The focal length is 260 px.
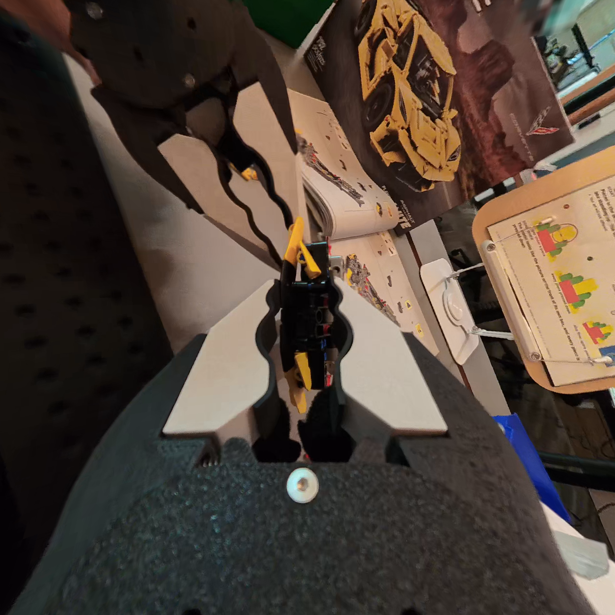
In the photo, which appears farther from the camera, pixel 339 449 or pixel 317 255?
pixel 339 449

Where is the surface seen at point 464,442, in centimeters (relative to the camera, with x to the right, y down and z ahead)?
(3.7, 3.2, 6.0)

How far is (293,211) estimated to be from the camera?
169 millimetres

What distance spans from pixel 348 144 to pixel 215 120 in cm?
42.0

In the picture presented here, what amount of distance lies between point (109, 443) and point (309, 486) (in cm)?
4.8

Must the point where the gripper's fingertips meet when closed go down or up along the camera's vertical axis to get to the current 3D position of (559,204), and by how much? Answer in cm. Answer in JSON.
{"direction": "up", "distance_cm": 14.4}

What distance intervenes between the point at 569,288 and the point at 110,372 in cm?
59.7

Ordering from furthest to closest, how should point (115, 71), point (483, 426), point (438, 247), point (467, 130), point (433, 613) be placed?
point (438, 247) > point (467, 130) > point (115, 71) > point (483, 426) > point (433, 613)

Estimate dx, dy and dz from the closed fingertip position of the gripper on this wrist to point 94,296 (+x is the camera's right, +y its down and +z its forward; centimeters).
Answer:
(-15.2, 0.7, 3.3)

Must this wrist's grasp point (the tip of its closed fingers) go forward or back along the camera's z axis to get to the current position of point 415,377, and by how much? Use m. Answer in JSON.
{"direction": "back", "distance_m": 0.076}

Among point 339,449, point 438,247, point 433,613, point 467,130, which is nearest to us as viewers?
point 433,613

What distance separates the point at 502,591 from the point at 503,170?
50.4 cm

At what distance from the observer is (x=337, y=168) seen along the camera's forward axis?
445 mm

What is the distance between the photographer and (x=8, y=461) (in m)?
0.143

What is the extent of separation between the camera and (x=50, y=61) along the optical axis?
0.207 metres

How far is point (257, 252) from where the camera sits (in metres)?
0.179

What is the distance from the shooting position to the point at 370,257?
17.25 inches

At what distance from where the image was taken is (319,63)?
0.472 m

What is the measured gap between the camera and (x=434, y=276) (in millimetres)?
576

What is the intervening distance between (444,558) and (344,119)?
0.599 meters

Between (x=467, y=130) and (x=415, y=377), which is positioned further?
(x=467, y=130)

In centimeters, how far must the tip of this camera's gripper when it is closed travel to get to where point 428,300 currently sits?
45.9

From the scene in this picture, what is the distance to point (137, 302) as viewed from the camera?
0.202 metres

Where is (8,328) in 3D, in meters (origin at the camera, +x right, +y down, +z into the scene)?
(-0.181, 0.012, 0.156)

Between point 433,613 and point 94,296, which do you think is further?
point 94,296

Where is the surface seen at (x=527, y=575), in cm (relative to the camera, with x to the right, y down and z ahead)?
(3.3, 4.1, 3.9)

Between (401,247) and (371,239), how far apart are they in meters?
0.108
